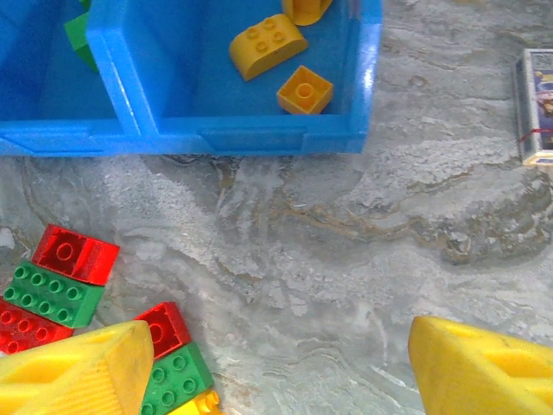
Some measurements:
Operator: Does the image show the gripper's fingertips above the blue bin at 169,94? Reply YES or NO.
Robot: NO
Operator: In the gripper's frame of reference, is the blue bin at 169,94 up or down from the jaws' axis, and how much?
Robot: up by 0.042 meters
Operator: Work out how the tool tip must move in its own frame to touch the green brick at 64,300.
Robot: left by 0.159 meters, down by 0.096 meters, forward by 0.126 meters
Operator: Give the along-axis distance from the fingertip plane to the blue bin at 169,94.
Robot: 0.187 meters
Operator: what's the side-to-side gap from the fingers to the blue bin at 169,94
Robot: left by 0.079 meters
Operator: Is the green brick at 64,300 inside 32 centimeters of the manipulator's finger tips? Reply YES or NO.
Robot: YES
